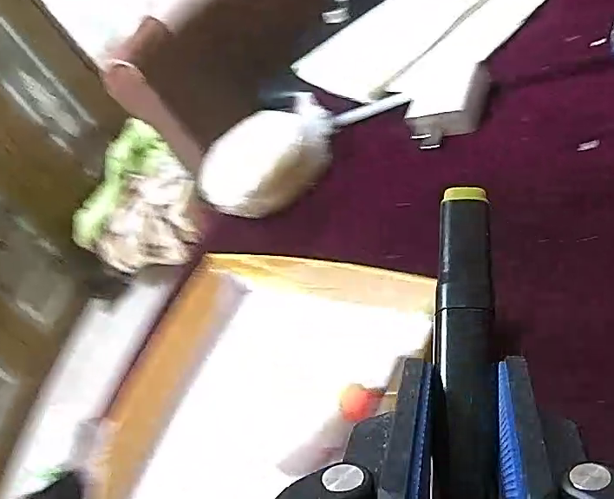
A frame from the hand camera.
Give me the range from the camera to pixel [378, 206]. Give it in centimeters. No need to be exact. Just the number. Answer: 39
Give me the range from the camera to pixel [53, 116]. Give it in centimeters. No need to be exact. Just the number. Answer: 299
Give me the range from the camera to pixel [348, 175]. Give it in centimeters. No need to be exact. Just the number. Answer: 44
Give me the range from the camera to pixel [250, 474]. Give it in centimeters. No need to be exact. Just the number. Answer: 30
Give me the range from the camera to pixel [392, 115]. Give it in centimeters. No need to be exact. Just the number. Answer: 46
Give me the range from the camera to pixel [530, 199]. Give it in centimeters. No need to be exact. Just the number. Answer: 29
